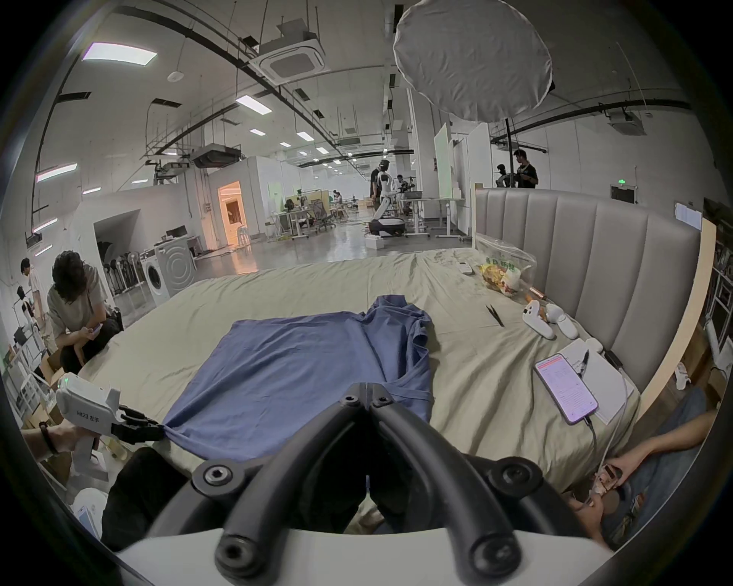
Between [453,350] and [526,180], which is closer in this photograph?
[453,350]

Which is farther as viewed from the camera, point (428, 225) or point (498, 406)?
point (428, 225)

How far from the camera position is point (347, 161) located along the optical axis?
6.79 meters

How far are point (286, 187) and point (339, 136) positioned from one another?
2.73 metres

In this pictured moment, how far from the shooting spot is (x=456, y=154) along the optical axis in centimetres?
342.3

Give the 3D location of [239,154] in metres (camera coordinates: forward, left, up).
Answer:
(5.690, 4.442, 4.849)

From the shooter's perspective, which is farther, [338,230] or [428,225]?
[338,230]

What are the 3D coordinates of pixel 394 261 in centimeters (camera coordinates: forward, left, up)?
(109.6, -14.4, 16.4)

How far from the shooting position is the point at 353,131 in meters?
6.52

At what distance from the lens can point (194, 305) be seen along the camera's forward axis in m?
0.86

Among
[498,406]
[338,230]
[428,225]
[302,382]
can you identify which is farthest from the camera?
[338,230]

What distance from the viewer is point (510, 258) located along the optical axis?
0.54 meters

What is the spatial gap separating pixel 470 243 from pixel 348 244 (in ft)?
7.24

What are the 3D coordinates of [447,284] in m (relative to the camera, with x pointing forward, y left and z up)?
(0.760, -0.295, 0.032)

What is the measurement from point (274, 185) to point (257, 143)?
1.85 meters

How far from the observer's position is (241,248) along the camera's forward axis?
5688 mm

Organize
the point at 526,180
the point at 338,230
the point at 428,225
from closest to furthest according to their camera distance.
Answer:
the point at 526,180, the point at 428,225, the point at 338,230

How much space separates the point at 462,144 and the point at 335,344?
4.04 metres

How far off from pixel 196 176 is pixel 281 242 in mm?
4484

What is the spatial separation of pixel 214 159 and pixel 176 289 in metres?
5.63

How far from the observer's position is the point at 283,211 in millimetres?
6753

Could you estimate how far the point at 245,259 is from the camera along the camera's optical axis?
4.36 m

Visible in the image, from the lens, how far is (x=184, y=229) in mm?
5520
